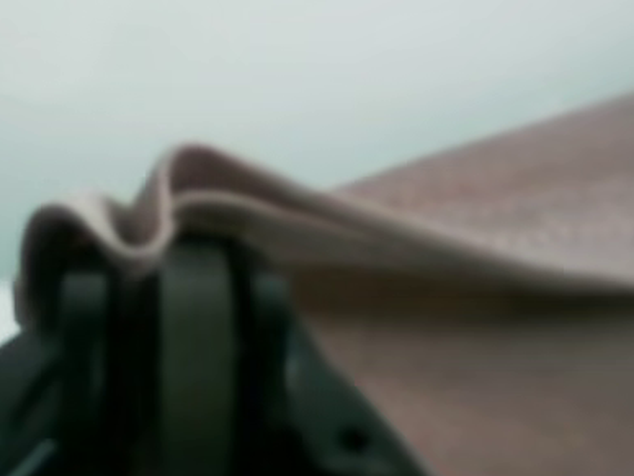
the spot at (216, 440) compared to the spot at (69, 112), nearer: The spot at (216, 440).
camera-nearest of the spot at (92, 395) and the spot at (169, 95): The spot at (92, 395).
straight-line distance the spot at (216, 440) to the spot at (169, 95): 20 inches.
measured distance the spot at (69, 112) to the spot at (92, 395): 20 inches.
